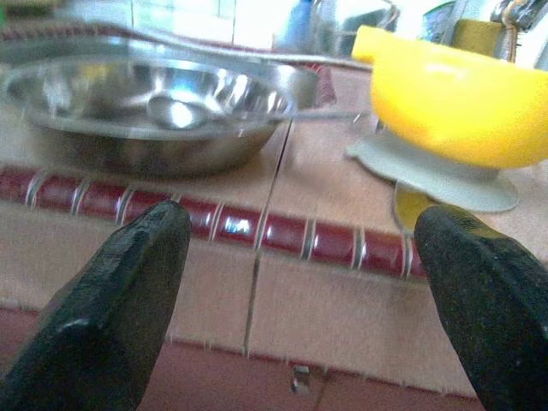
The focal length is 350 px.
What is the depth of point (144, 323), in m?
0.067
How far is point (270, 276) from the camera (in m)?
0.147
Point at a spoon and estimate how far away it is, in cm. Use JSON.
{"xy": [169, 113], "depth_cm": 22.5}
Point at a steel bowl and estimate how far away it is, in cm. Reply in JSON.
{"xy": [92, 98], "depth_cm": 19.8}
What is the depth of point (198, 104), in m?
0.232
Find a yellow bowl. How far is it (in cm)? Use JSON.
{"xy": [471, 107], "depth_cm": 15.1}
